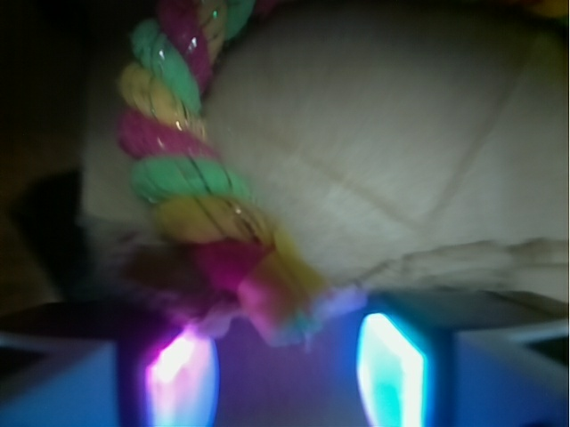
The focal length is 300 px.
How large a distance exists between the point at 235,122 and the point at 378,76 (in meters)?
0.038

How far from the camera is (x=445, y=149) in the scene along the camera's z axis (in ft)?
0.228

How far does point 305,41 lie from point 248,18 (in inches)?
0.62

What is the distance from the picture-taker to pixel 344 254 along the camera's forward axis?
72 mm

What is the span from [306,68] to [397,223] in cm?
4.5

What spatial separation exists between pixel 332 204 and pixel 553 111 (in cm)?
6.1

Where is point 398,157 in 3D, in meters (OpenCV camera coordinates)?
(0.031, -0.015, 0.071)

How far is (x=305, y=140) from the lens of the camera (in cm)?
7.3

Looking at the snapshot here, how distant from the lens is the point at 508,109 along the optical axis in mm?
68

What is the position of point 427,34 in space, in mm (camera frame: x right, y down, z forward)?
(39, -46, 70)

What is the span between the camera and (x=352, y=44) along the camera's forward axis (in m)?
0.072

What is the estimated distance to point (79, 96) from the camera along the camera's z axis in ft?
0.255

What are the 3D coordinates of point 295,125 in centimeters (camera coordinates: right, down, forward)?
(0.6, -2.3, 7.3)

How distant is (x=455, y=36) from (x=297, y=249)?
0.221ft

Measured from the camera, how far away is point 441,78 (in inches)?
2.74

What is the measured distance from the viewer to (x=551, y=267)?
0.066 metres

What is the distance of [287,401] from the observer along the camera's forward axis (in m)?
0.064
